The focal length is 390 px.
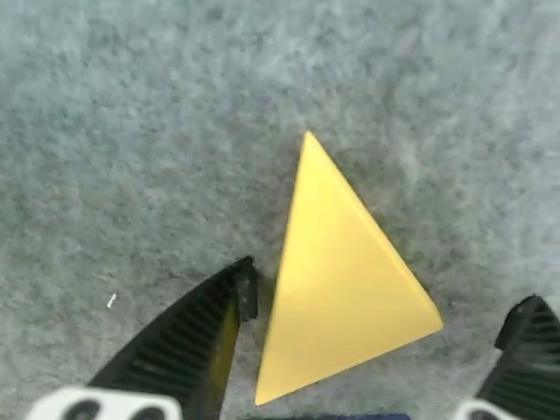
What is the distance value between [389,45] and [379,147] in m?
0.023

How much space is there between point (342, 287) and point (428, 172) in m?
0.038

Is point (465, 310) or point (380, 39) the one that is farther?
point (465, 310)

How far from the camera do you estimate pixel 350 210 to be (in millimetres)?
97

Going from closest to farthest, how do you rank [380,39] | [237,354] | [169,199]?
[380,39]
[169,199]
[237,354]

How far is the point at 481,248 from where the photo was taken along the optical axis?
0.362 ft

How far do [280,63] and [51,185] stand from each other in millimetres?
68

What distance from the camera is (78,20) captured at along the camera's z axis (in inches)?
3.31

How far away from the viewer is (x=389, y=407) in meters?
0.144

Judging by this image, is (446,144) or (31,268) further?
(31,268)

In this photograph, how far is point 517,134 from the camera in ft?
0.311

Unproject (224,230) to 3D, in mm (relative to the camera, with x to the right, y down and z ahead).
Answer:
(-18, 6, 111)

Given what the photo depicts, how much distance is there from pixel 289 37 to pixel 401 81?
0.088 feet

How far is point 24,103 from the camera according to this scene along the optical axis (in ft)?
0.305

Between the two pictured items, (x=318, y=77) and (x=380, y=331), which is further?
(x=380, y=331)

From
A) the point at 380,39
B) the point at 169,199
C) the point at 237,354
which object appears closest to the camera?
the point at 380,39

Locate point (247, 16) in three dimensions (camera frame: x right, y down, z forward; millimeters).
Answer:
(-9, -41, 83)

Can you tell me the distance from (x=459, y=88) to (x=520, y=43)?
15mm

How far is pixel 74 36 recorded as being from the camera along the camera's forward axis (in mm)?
86

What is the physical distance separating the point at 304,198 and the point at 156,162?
0.039m

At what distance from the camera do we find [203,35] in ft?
0.279

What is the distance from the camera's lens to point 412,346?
129 millimetres

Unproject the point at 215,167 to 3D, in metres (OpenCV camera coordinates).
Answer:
(-0.019, -0.011, 0.101)
